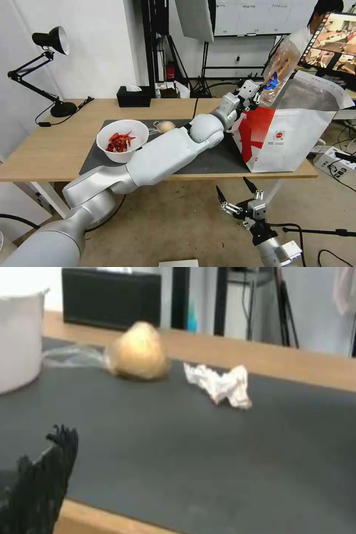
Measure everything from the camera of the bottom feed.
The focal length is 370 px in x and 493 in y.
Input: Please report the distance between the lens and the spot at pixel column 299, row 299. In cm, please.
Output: 290.4 centimetres.
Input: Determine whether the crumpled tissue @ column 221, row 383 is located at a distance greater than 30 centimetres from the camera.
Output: Yes.
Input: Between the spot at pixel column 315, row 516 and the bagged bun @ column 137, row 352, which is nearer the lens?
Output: The spot at pixel column 315, row 516.
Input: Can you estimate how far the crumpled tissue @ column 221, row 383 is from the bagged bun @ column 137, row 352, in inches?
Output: 5.1 inches.
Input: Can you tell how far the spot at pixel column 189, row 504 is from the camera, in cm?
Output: 29.7 centimetres.
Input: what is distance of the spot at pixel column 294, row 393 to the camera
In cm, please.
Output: 54.6 centimetres.
